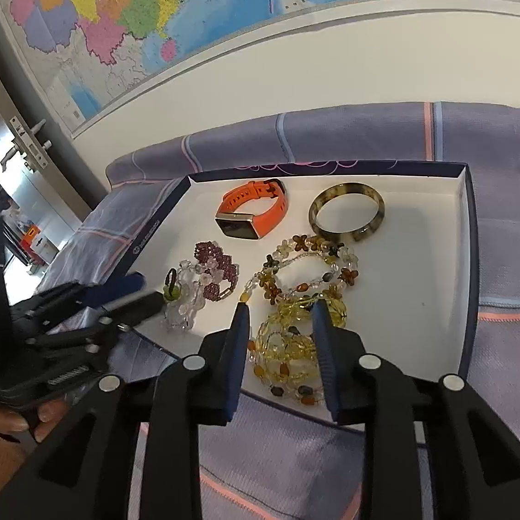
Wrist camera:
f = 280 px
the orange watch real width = 0.065 meters
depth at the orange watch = 0.231 meters
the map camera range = 0.311 meters
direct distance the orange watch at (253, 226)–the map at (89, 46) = 0.448 meters
